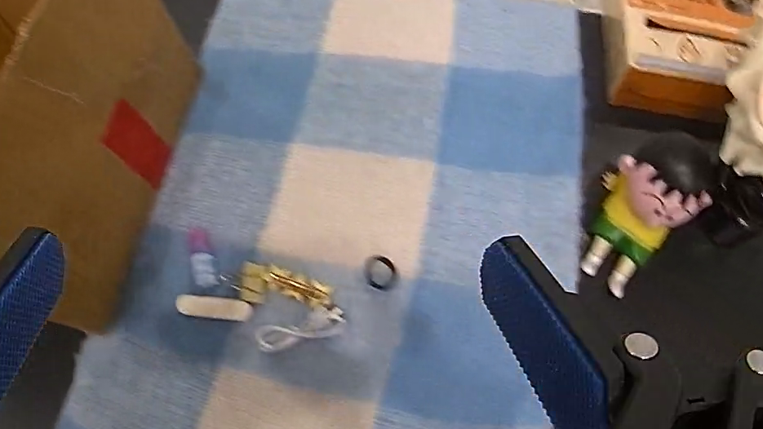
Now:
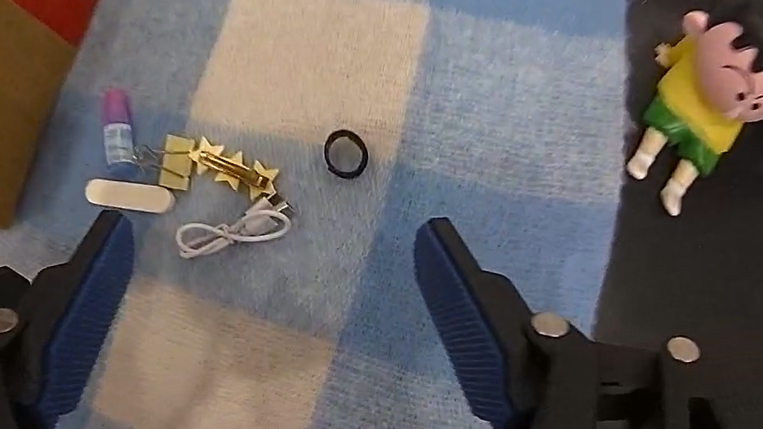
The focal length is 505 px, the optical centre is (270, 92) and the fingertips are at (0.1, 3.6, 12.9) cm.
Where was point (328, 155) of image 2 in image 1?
[368, 274]
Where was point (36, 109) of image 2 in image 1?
[129, 240]
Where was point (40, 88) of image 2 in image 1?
[133, 224]
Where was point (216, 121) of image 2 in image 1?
[281, 252]
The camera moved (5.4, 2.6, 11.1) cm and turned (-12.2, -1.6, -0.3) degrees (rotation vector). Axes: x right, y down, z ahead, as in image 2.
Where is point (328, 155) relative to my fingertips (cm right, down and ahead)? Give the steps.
Match in image 1: (368, 274)
Lens distortion: too large to triangulate
Depth by eye ≈ 28.0 cm
Right of the camera = (x - centre x) × depth / focal length = (328 - 270) × 28.0 / 505 = 3.2 cm
Down from the camera = (y - centre y) × depth / focal length = (155 - 92) × 28.0 / 505 = 3.5 cm
Offset = (right, down, depth) - fingertips = (3.2, 3.5, 28.0) - (0.1, 3.6, 12.9) = (3.1, -0.1, 15.1) cm
Is that point where the fingertips would close? no
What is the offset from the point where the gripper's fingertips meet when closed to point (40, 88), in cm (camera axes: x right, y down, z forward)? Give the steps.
Match in image 1: (133, 224)
Lens distortion: too large to triangulate
Depth by eye ≈ 33.2 cm
Right of the camera ≈ -16.3 cm
Down from the camera ≈ -0.3 cm
Offset = (right, down, depth) - fingertips = (-16.3, -0.3, 33.2) - (0.1, 3.6, 12.9) = (-16.4, -3.9, 20.3) cm
Is that point where the fingertips would close? no
